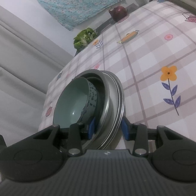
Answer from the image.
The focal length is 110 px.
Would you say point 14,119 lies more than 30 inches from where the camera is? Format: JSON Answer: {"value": true}
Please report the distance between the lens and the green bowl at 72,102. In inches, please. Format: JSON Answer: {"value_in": 8.8}
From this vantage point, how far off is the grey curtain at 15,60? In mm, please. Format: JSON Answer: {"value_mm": 1192}
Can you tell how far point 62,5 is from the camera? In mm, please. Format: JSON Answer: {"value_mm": 1417}
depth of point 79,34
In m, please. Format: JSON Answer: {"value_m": 0.629}
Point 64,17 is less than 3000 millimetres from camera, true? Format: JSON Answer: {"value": true}
